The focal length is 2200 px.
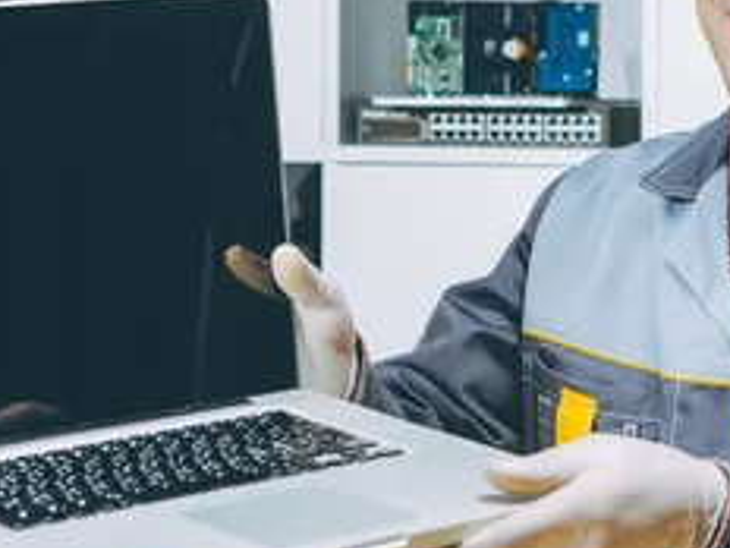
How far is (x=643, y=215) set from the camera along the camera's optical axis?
5.90ft

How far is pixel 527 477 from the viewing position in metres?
1.27

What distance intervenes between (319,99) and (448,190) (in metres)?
0.19

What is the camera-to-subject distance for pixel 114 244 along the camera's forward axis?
1.46 m

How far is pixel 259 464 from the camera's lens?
1361 millimetres

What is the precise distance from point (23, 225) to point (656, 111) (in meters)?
1.23

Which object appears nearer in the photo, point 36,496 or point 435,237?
point 36,496

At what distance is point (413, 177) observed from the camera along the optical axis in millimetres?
2594

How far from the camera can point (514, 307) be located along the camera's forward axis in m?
1.87

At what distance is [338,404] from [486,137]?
112cm

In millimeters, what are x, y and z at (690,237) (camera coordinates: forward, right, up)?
(1736, 258, 29)

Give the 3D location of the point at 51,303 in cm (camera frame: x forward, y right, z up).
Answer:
(144, -20, -2)

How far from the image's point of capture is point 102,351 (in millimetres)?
1459

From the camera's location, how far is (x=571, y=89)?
259cm

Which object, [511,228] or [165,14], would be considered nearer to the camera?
[165,14]

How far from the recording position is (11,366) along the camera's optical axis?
143cm

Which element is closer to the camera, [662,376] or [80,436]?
[80,436]

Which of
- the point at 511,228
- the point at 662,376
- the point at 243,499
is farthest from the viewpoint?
the point at 511,228

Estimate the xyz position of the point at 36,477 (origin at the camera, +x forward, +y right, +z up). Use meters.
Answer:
(1.34, -0.20, -0.12)

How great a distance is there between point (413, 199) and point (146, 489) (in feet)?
4.32

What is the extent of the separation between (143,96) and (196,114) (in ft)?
0.14

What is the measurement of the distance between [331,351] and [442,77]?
40.1 inches

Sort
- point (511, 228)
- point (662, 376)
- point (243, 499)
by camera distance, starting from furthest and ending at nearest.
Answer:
point (511, 228), point (662, 376), point (243, 499)
